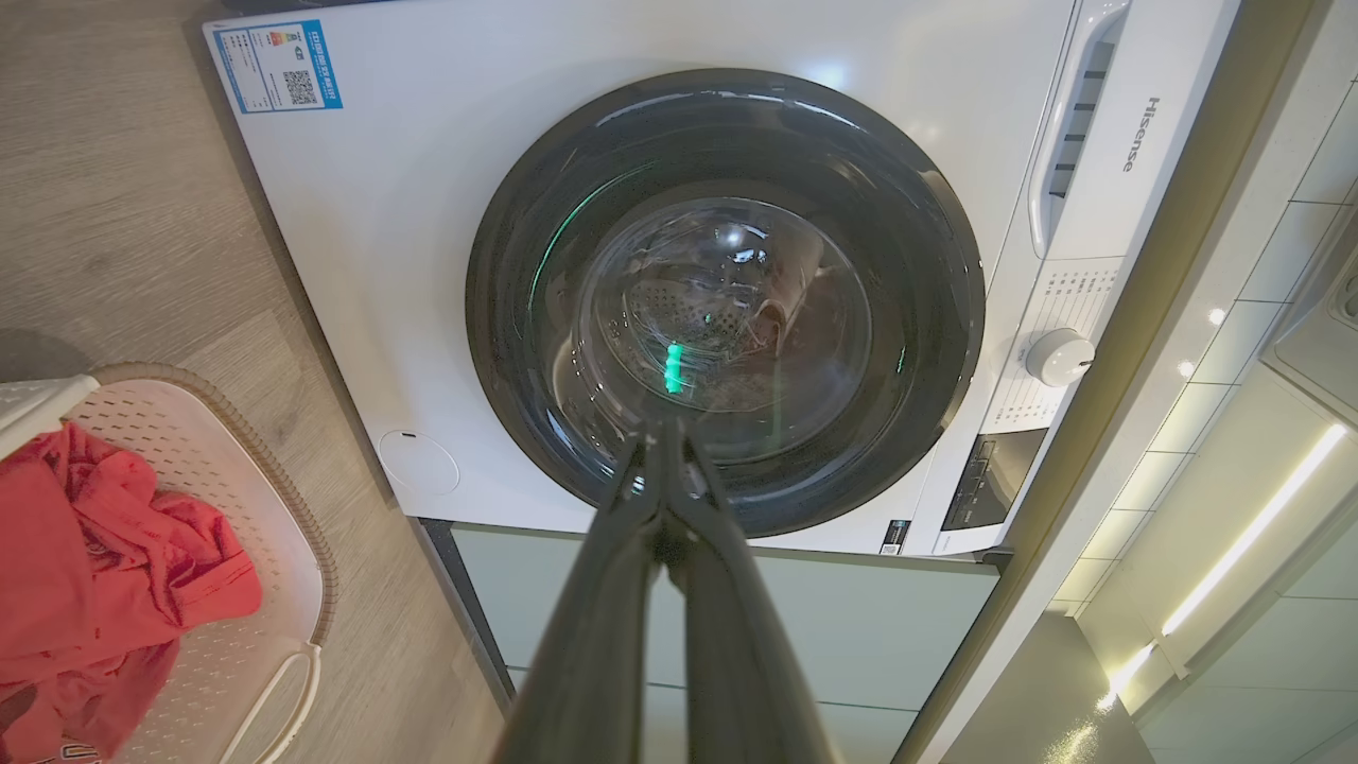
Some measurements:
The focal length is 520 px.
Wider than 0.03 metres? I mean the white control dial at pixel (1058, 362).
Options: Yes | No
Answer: Yes
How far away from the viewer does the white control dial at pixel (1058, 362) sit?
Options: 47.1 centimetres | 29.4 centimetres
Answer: 47.1 centimetres
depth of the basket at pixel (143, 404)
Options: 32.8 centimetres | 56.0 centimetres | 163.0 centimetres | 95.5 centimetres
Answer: 32.8 centimetres
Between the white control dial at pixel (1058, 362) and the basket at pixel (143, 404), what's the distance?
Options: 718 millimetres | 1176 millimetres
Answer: 718 millimetres
